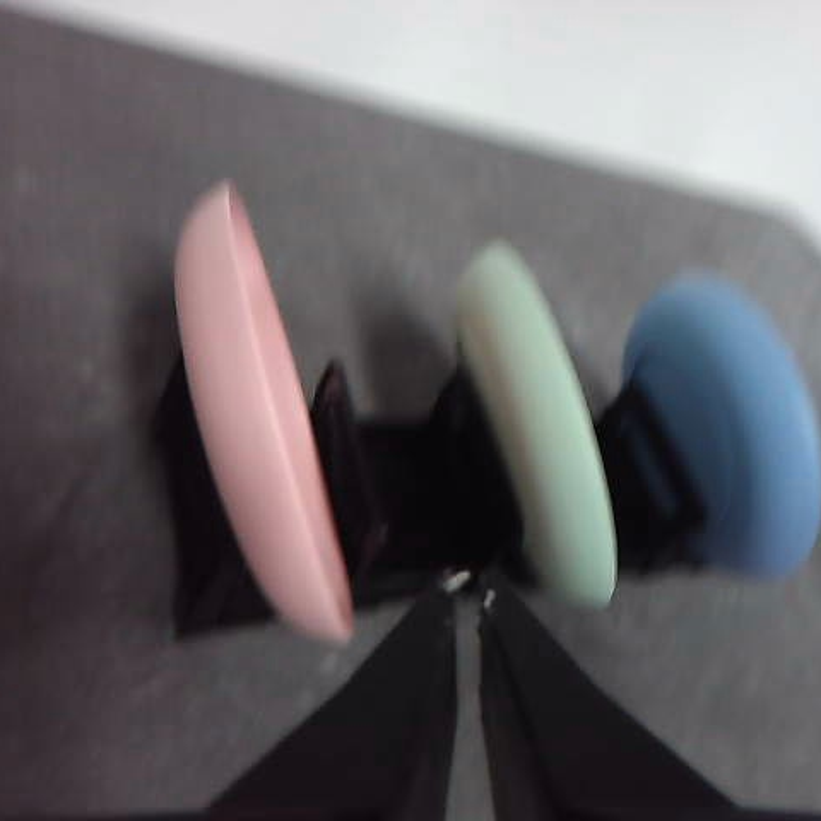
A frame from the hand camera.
Prompt: Confirm or deny: the pink plate at column 242, row 372 is wider than 2cm. Answer yes or no.
Response: Yes

Prompt: Estimate the camera's range to the blue plate at column 708, row 360. Answer in cm. Roughly is fine. Number only.
Response: 44

Prompt: Tell me: the green plate at column 515, row 358 or the pink plate at column 242, row 372, which is nearer the camera?
Response: pink plate

Prompt: How do the blue plate at column 708, row 360 and the pink plate at column 242, row 372 compare in size? Which is bigger?
Response: blue plate

Prompt: Let me know the length of the green plate at column 515, row 358. Answer in cm. Roughly is fine. Number only.
Response: 17

